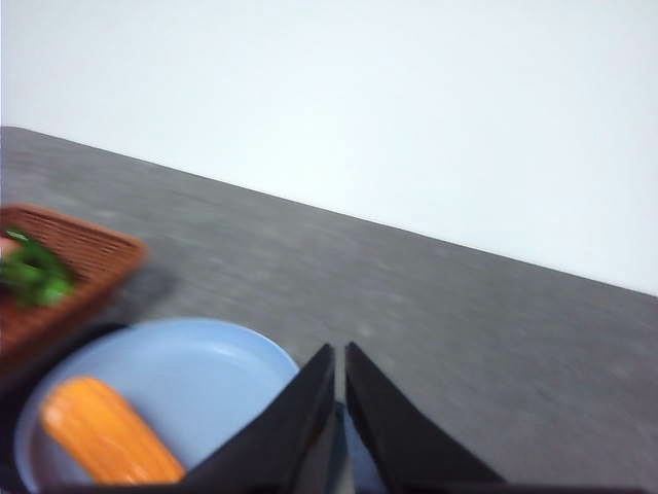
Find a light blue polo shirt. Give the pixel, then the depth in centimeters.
I can't answer that: there isn't a light blue polo shirt in the photo.
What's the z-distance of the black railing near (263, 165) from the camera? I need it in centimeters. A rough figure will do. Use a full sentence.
I can't answer that: there isn't a black railing in the photo.
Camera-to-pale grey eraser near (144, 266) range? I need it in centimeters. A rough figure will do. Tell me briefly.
This photo doesn't show any pale grey eraser.
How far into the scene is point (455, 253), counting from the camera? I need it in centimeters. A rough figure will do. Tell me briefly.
71 cm, roughly.
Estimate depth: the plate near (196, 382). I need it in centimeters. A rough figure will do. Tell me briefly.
Its depth is about 41 cm.
